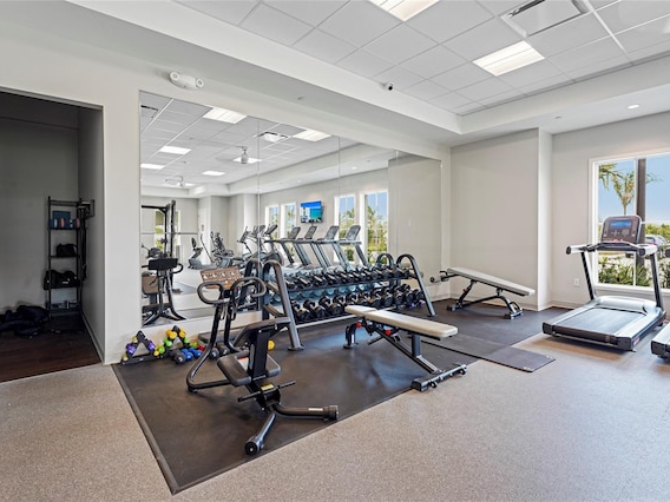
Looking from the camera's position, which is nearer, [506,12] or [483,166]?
[506,12]

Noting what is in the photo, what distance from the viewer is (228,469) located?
6.66ft

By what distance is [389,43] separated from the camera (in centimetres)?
414

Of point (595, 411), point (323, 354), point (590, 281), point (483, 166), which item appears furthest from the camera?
point (483, 166)

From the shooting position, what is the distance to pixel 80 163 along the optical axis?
19.3 ft

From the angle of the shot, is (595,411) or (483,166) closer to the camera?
(595,411)

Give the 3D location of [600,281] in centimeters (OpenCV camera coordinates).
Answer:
(447, 51, 630)

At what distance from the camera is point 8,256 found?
5755 mm

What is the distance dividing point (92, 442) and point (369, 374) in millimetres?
2115

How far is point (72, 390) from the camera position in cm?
306

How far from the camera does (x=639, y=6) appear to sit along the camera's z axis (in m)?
3.53

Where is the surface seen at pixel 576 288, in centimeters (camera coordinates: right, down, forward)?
(405, 62, 630)

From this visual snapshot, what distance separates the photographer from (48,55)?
337cm

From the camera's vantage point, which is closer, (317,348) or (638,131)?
(317,348)

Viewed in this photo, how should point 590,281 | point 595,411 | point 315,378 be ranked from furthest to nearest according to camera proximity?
point 590,281, point 315,378, point 595,411

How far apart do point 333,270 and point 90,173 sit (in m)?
3.70

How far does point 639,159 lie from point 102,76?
23.8 feet

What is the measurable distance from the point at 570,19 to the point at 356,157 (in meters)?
3.80

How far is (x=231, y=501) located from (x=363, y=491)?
64 centimetres

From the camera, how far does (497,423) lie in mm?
2504

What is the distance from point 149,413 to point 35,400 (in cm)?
99

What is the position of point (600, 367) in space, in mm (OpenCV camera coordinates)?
(2548, 1113, 3591)

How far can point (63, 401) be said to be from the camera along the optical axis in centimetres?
286
